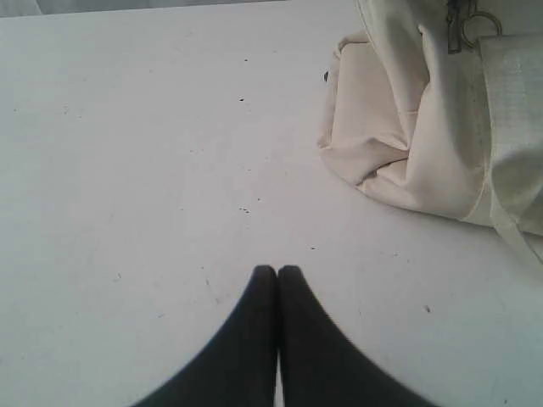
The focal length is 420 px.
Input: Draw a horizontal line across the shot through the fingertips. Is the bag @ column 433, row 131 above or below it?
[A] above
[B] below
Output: [A]
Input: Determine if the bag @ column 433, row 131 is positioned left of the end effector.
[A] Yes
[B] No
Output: [B]
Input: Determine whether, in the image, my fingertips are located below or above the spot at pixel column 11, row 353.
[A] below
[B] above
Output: [B]
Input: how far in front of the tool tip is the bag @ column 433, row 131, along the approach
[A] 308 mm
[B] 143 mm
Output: [B]
